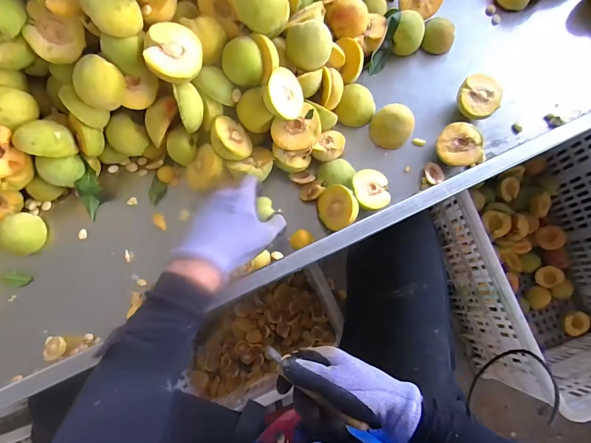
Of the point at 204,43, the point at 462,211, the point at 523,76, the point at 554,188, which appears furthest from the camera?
the point at 554,188

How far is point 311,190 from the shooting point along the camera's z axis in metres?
0.46

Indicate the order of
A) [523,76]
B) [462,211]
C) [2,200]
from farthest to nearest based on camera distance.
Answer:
1. [462,211]
2. [523,76]
3. [2,200]

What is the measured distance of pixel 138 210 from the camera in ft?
1.56

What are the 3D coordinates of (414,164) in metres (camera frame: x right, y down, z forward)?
(0.178, -0.084, 0.488)

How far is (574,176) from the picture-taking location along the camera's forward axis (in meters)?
0.75

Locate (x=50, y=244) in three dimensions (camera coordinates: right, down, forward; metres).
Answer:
(-0.346, 0.034, 0.467)

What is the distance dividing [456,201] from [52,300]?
0.71m

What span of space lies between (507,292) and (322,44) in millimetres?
507

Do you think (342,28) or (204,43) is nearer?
(204,43)

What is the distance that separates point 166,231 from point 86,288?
0.13m

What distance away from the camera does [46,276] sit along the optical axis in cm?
45.3

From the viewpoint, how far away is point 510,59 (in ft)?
1.78

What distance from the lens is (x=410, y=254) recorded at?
1.543 feet

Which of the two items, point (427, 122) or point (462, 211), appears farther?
point (462, 211)

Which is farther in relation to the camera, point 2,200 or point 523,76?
point 523,76

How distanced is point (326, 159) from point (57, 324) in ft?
1.40

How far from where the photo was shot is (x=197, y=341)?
70.5cm

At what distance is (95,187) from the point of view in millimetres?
467

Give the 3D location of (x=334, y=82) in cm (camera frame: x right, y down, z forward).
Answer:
(5.4, -18.6, 45.1)

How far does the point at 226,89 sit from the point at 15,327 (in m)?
0.42

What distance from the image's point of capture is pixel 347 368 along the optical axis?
12.77 inches

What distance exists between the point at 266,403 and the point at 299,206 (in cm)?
32.9
